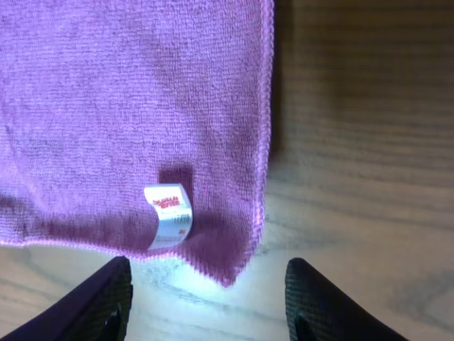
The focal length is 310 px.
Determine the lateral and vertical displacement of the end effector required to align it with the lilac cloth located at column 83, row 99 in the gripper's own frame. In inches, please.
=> 2.4 in to the left and 1.6 in up to line up with the lilac cloth located at column 83, row 99.
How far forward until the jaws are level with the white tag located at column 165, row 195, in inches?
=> That'd be 2.5 in.
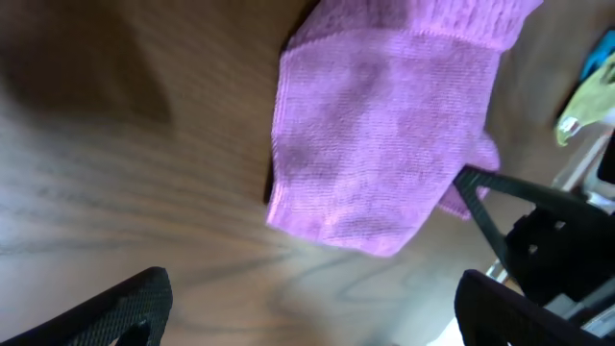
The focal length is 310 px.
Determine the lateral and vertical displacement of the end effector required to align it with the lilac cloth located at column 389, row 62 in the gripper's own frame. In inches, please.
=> 1.8 in to the right and 2.0 in up to line up with the lilac cloth located at column 389, row 62.
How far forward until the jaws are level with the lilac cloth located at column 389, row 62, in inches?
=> That'd be 4.4 in.
